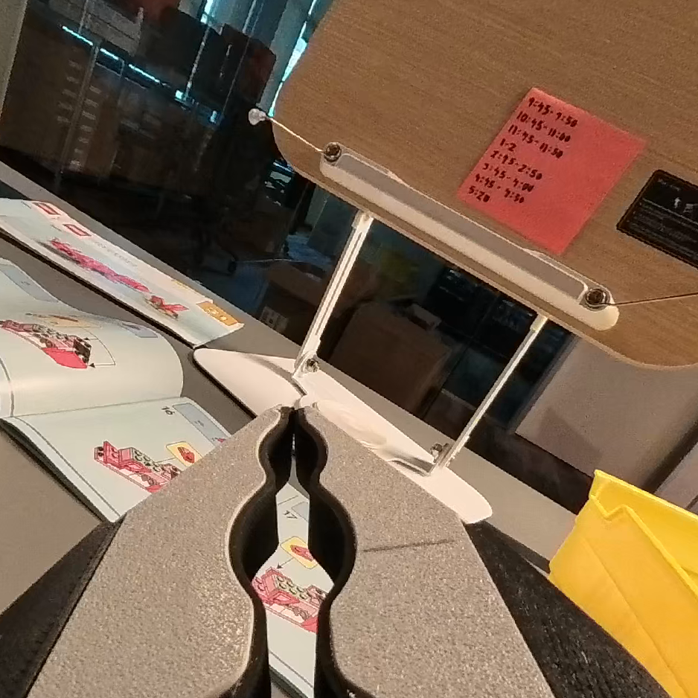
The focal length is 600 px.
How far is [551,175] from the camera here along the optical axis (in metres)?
0.406

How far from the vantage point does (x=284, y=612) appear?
0.759 feet

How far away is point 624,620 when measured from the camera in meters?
0.219

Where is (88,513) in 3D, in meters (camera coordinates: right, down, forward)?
(-0.108, 0.068, 0.229)

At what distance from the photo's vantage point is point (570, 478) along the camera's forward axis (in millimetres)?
3690

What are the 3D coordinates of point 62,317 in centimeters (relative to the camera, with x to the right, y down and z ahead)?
(-17.3, -1.6, 35.4)

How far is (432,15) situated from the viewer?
1.482ft

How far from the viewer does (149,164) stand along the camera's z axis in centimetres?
439.2

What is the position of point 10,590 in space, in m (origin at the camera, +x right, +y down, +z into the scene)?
(-0.111, 0.079, 0.176)

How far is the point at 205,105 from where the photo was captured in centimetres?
468.6

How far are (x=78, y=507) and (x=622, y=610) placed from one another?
0.715ft

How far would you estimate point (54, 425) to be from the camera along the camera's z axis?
0.267 metres

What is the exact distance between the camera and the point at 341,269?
1.548ft
